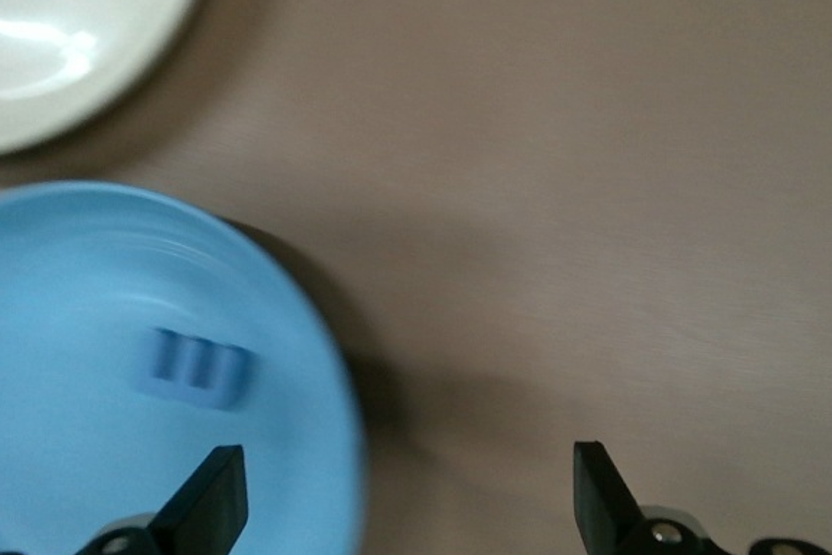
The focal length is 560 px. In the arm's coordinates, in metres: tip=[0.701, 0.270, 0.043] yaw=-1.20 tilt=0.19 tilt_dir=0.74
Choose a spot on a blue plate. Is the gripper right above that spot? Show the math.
Blue plate: pixel (103, 274)
Spot straight below the gripper: (425, 417)
Gap right in the picture ≈ -0.120 m
Gap up in the picture ≈ 0.054 m
Picture right, in the arm's axes = (cos(yaw), sin(yaw)) = (cos(-1.20), sin(-1.20)) = (0.362, -0.932)
Picture up, in the arm's axes = (-sin(yaw), cos(yaw)) = (0.932, 0.362)
Move = gap right * picture right + gap up * picture up = -0.120 * (0.362, -0.932) + 0.054 * (0.932, 0.362) = (0.007, 0.131) m
Target = tip + move = (0.701, 0.270) + (0.007, 0.131) = (0.708, 0.401) m
Length of the move = sqrt(0.007^2 + 0.131^2) = 0.131 m
Lined up (within 0.02 m)? 0.131 >= 0.02, so no
